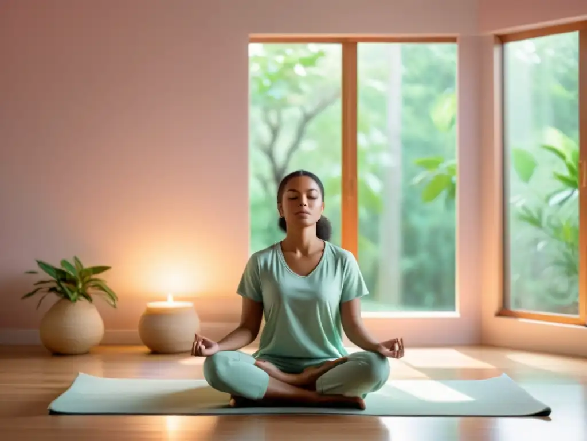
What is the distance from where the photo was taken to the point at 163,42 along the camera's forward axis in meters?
4.59

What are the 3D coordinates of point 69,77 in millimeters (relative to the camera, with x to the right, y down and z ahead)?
(-1330, -846, 4590)

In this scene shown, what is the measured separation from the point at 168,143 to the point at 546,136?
221 centimetres

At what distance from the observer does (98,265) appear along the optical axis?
4.62 m

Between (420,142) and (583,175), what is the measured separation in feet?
3.22

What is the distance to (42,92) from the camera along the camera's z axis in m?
4.59

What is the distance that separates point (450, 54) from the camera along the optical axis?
4.74 meters

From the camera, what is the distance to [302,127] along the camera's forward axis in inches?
187

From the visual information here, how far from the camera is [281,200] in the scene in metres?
3.08

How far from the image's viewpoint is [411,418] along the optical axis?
280 cm

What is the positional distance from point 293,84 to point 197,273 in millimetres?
1289

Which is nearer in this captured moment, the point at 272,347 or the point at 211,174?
the point at 272,347

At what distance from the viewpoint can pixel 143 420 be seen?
276 cm

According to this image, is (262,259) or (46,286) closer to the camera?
(262,259)

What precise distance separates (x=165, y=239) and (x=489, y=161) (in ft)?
6.52

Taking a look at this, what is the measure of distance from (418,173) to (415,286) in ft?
2.28

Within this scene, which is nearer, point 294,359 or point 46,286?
point 294,359

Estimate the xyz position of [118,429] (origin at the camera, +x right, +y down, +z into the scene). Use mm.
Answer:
(-598, 712, 2641)

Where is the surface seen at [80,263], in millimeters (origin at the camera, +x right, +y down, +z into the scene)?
(-1205, 242, 4371)

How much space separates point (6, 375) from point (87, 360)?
519 mm

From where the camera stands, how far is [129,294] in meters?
4.62
